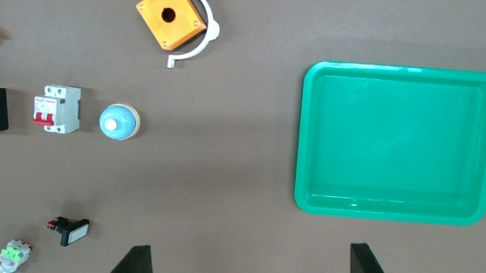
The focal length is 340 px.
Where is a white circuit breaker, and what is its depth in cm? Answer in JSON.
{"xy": [57, 108], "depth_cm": 53.4}
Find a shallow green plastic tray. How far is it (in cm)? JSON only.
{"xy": [398, 141], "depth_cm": 58.4}
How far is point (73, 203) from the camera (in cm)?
62.6
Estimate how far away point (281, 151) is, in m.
0.596
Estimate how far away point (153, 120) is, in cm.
59.5
